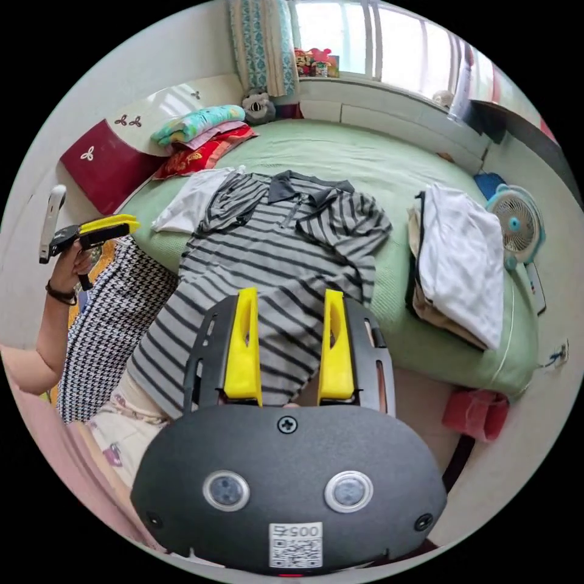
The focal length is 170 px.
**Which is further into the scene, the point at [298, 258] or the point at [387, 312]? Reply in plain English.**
For the point at [298, 258] versus the point at [387, 312], the deeper object is the point at [298, 258].

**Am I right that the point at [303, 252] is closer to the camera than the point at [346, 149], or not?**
Yes

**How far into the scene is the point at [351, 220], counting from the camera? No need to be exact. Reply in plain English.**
From where the picture was taken, the point at [351, 220] is about 43 centimetres away.

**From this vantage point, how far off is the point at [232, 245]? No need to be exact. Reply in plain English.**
The point at [232, 245] sits 44 centimetres from the camera.

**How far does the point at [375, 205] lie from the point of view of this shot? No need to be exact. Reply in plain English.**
The point at [375, 205] appears at a camera distance of 41 centimetres.

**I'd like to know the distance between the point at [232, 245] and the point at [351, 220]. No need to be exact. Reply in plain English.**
From the point at [232, 245] to the point at [351, 220] it is 34 centimetres.

